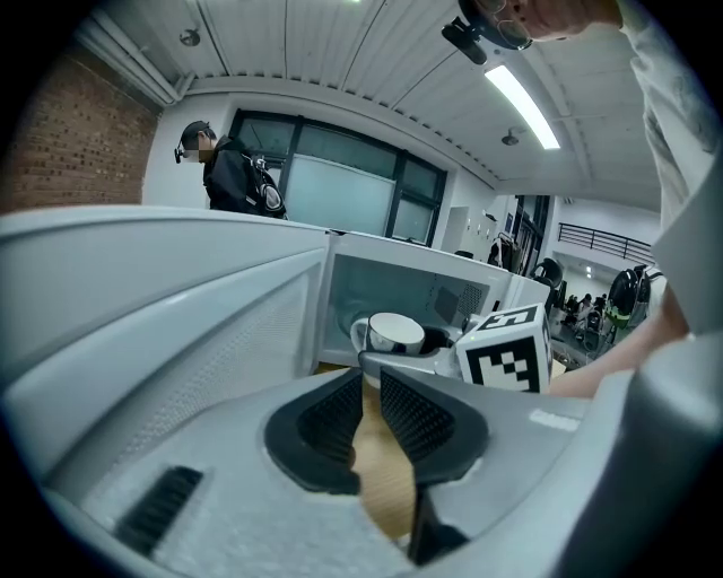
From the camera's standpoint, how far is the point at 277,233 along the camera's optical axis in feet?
0.287

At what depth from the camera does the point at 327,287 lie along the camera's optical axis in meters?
0.258

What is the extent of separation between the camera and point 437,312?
17.27 inches

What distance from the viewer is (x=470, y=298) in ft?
1.038

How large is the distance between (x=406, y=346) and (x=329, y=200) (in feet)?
8.104

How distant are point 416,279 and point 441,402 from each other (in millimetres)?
462

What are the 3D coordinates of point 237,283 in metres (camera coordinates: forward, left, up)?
(0.062, 0.053, 0.002)

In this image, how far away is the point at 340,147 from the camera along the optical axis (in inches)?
79.70

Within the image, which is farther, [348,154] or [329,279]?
[348,154]

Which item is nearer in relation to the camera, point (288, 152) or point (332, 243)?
point (332, 243)

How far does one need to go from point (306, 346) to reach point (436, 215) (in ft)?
10.265

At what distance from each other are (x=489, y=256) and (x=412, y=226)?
1628mm

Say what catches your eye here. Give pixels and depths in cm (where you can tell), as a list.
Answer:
- cup [397, 334]: 19.9 cm
- person [232, 176]

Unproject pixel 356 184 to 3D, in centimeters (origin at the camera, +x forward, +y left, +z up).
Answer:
(224.9, 12.5, 150.5)

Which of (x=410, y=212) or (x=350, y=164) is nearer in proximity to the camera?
(x=350, y=164)

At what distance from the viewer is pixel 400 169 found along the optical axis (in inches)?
92.03

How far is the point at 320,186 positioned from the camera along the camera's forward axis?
6.967 ft

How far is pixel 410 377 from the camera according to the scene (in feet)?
0.285
